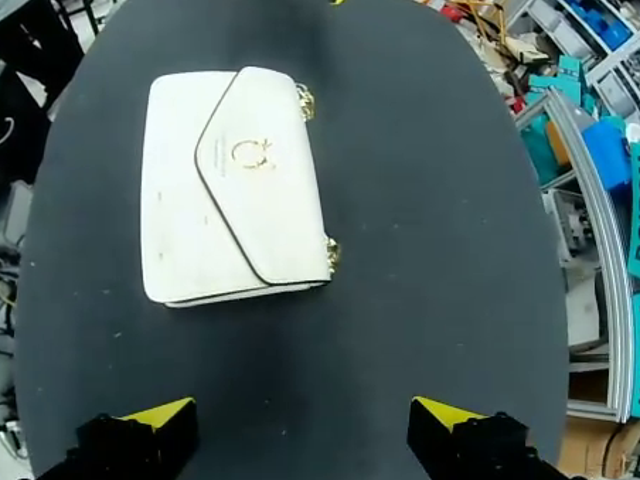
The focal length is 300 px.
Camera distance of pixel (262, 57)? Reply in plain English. Maybe 13.0 in.
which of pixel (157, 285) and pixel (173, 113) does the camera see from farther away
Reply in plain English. The more distant is pixel (173, 113).
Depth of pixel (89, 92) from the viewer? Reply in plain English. 10.5 in.
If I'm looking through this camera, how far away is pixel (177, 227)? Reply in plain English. I'd estimate 7.3 in.
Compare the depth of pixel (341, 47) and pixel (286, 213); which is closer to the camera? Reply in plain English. Pixel (286, 213) is nearer the lens.
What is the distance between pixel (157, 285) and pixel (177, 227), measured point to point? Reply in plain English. About 1.6 in, straight-line.
